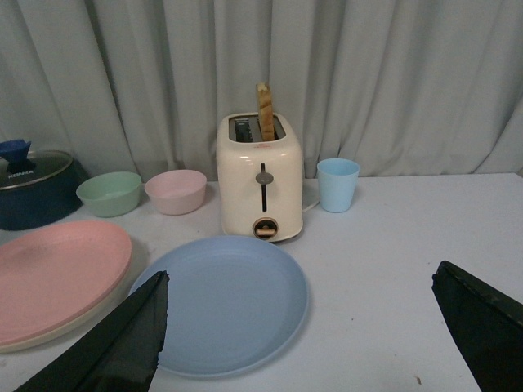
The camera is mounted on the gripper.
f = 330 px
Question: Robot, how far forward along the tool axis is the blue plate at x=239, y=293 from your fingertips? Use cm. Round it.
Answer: Roughly 24 cm.

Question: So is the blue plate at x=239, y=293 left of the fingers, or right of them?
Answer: The blue plate at x=239, y=293? left.

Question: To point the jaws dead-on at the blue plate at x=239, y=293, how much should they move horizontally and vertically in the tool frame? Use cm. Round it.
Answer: Move 4 cm left and 26 cm down.

